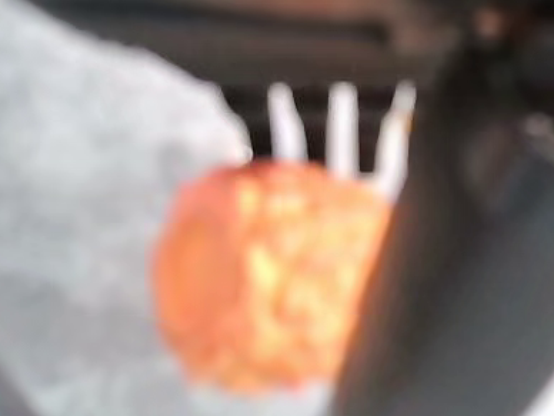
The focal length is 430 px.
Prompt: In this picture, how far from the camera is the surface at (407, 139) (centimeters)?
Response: 6.5 centimeters.

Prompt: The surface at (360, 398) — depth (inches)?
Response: 2.8 inches.

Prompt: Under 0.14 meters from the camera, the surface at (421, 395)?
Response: Yes.

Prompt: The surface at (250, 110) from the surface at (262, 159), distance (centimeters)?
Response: 2.9 centimeters.

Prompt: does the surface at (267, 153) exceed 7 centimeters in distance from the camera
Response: Yes.

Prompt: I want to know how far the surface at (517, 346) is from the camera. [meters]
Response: 0.056 meters.

